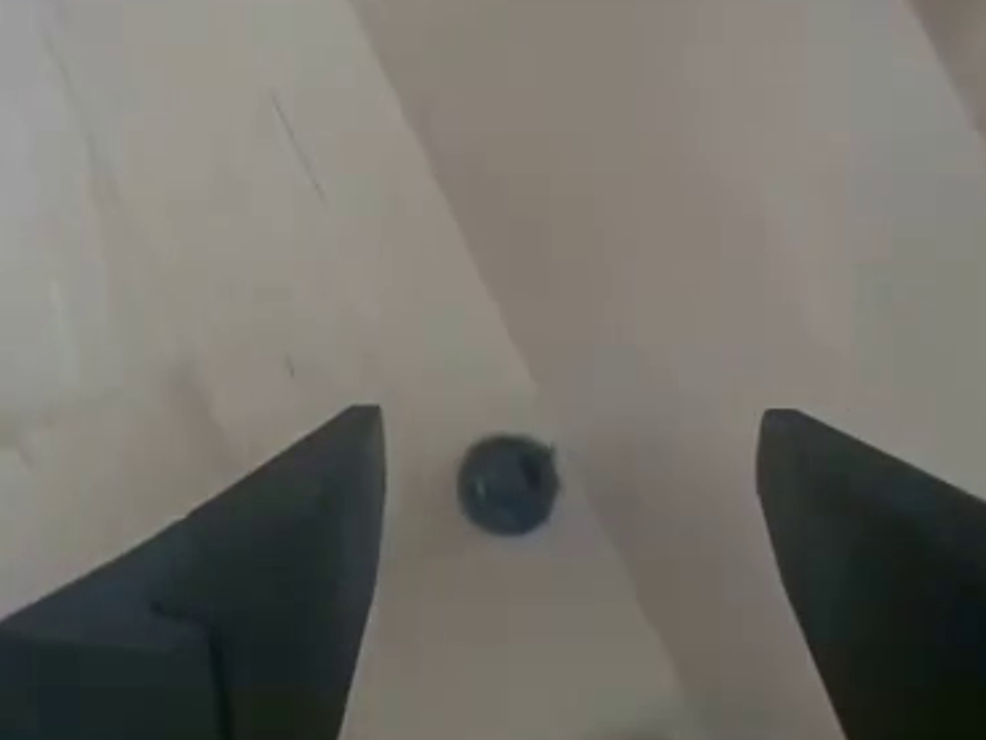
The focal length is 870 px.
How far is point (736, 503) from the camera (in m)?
0.140
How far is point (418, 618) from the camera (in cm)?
13.4
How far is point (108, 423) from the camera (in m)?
0.134
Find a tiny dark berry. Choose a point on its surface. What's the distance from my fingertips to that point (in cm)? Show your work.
Where the fingertips would meet: at (591, 461), depth ≈ 10.9 cm
Tiny dark berry: at (506, 482), depth ≈ 13.8 cm
Ahead = object depth - fingertip depth = 13.8 - 10.9 = 2.9 cm
Right of the fingertips ≈ -1.1 cm
Down from the fingertips ≈ 0.8 cm
Distance = √(ahead² + right² + down²) = √(2.9² + (-1.1)² + 0.8²) = 3.2 cm
